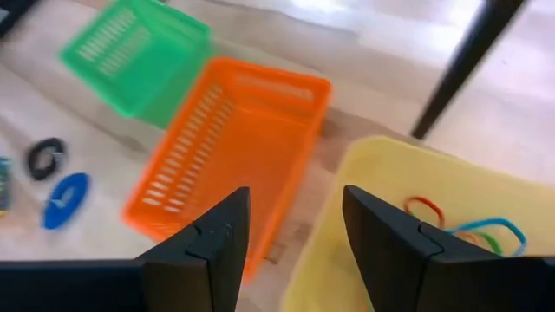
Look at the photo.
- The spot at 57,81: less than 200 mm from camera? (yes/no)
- no
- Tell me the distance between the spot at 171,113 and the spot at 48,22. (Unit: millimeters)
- 343 mm
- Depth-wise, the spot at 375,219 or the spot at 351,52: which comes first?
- the spot at 375,219
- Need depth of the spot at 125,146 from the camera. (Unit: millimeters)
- 305 mm
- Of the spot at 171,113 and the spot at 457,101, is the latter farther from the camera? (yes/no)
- no
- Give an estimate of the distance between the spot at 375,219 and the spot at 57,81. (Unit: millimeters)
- 456 mm
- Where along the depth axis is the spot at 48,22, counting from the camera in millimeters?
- 438 mm
